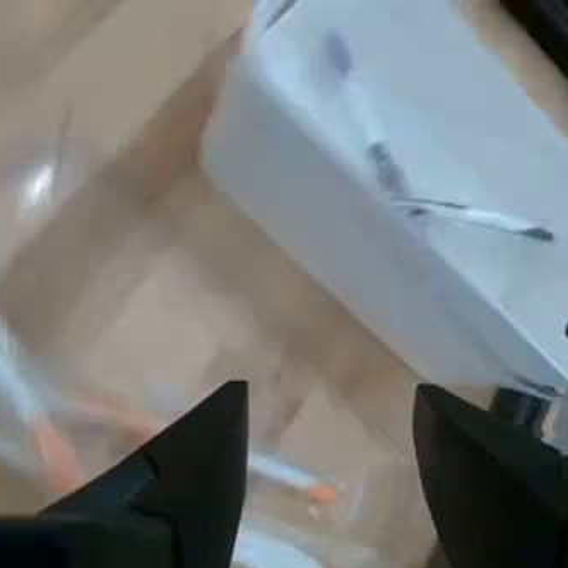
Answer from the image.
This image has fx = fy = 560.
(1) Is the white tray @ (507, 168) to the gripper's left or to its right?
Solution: Right, that's it.
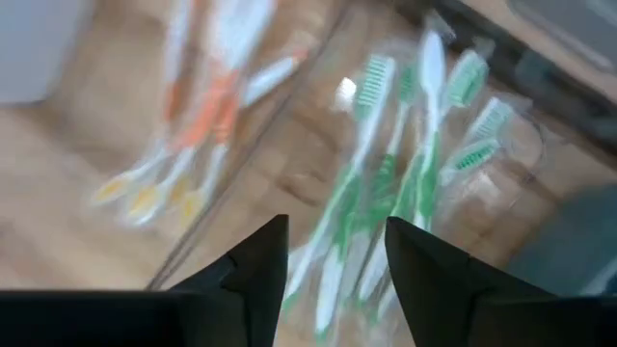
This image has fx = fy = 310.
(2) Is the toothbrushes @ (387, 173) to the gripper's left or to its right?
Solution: Right, that's it.
